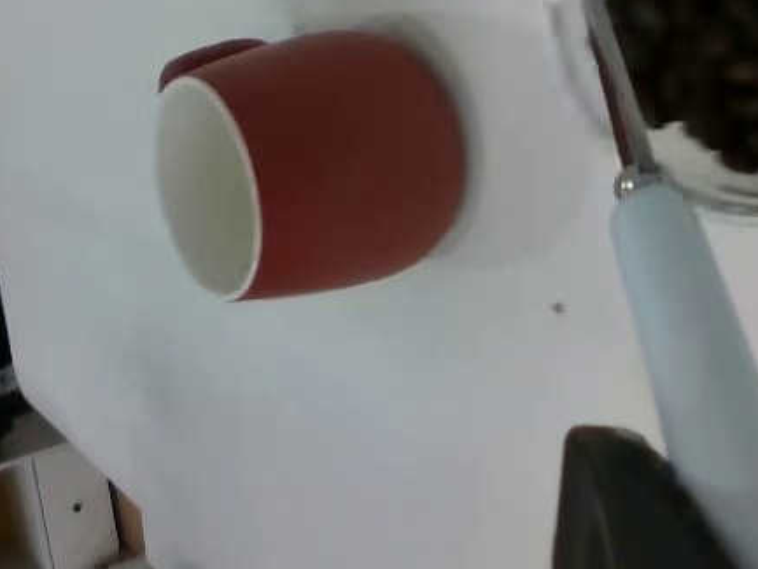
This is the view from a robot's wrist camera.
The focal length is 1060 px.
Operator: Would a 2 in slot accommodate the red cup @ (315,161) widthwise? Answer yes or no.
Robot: no
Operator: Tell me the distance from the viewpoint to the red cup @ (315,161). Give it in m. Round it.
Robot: 0.34
